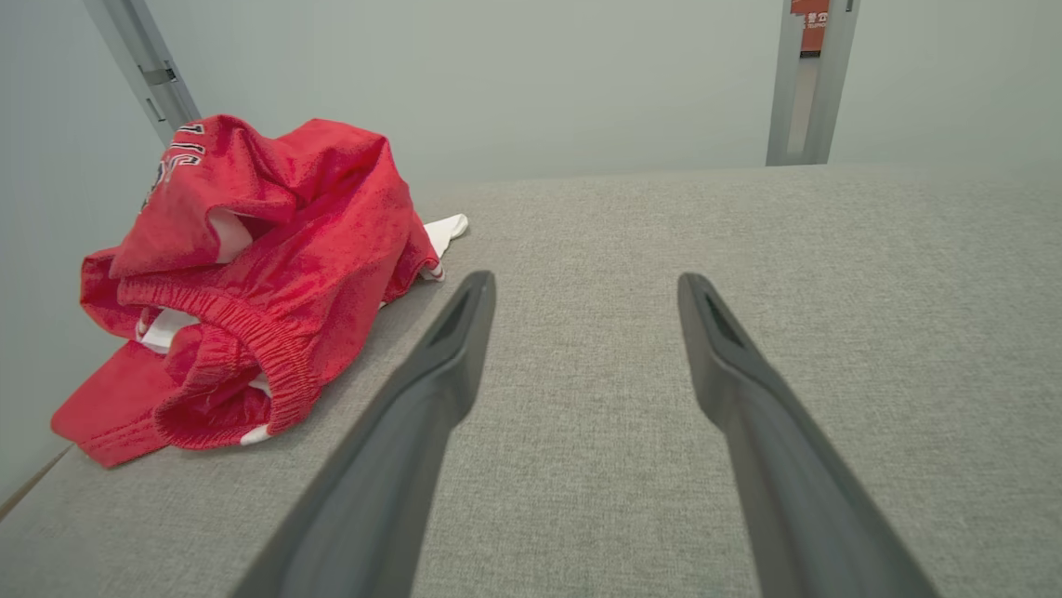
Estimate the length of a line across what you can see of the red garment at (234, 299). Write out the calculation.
True size ~ 13.4 cm
Edge pixels: (141, 210), (325, 386)
Size in the image = sqrt((325 - 141)**2 + (386 - 210)**2) = 255 px
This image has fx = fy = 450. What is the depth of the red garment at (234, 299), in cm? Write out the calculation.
Depth = focal length * true size / size in the image = 450 * 13.4 / 255 = 23.6 cm
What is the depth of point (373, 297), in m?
0.26
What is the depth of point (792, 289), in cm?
26.9
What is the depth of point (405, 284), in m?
0.31
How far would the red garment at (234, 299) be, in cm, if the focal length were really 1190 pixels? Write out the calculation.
Depth = focal length * true size / size in the image = 1190 * 13.4 / 255 = 62.5 cm
